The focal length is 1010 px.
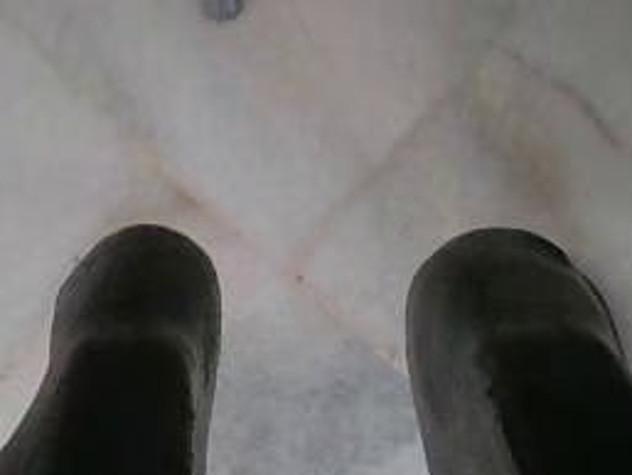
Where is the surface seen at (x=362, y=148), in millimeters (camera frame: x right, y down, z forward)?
(28, -55, 626)

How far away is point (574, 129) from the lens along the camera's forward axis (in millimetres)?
620

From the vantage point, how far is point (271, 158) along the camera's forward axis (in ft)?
2.066

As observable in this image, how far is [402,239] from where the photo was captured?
628 millimetres

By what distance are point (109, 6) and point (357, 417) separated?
30.4 centimetres

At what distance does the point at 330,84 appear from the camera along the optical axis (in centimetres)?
62.5

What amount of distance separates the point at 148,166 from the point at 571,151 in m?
0.261

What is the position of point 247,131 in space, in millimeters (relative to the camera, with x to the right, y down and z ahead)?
(-44, -66, 629)

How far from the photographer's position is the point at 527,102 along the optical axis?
0.621 meters

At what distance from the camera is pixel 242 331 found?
0.637 meters

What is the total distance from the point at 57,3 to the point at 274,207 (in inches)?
7.50

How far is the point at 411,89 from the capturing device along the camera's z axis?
0.623m

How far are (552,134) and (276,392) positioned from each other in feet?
0.766

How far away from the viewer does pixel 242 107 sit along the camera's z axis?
2.062 ft

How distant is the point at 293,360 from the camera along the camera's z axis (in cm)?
63.6

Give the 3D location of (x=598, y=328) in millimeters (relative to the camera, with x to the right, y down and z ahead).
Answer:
(24, 8, 88)

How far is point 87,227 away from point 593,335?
22.83 inches
